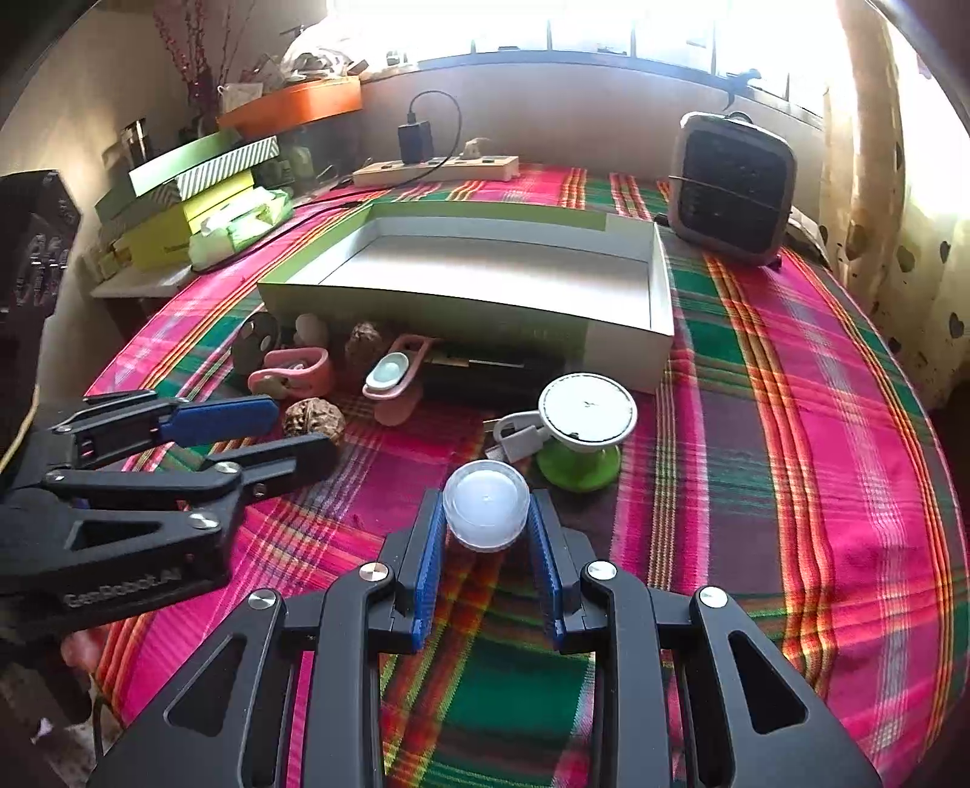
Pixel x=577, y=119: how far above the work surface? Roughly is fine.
Its height is 9 cm.
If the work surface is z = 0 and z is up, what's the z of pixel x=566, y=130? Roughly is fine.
It's 6 cm up.
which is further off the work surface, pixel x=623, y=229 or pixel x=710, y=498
Pixel x=623, y=229 is higher.
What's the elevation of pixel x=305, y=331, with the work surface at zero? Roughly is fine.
Its height is 2 cm.
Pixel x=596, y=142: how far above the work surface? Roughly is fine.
Its height is 5 cm.
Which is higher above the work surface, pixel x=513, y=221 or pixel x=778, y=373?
Pixel x=513, y=221 is higher.
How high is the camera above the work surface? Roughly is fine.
The camera is at 12 cm.
